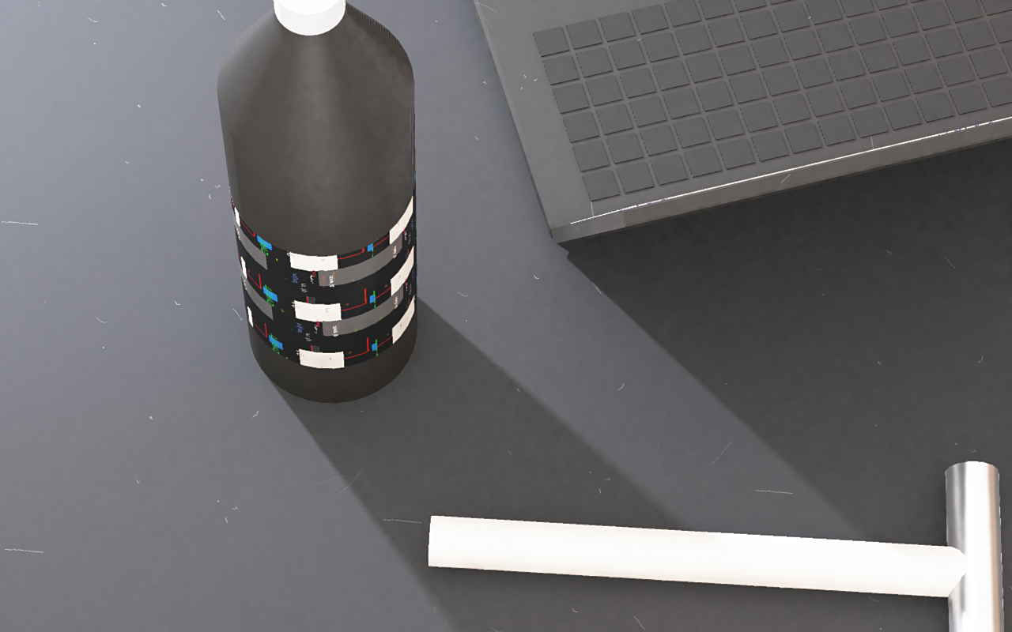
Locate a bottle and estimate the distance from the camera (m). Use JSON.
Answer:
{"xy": [323, 196], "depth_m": 1.193}

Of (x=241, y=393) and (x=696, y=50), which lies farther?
(x=696, y=50)

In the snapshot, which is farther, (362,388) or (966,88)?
(966,88)

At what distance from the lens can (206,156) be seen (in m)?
1.446

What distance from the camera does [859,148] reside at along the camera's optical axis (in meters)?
1.444

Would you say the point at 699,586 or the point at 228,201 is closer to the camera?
the point at 699,586

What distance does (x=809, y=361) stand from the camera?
1.397 m

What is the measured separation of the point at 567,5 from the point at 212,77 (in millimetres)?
200

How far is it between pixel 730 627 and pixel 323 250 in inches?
11.15

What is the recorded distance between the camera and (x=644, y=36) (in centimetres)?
147.5

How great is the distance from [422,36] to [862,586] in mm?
400

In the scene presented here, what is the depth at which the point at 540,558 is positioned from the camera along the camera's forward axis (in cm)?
131.8

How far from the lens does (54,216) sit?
4.680ft

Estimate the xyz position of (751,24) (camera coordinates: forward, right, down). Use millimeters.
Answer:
(1479, 135, -161)

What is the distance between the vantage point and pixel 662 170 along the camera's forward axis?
56.44 inches

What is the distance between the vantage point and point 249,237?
1257mm

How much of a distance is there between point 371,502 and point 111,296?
0.181 metres

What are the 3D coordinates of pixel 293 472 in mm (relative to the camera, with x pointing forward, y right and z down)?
(1360, -108, 79)
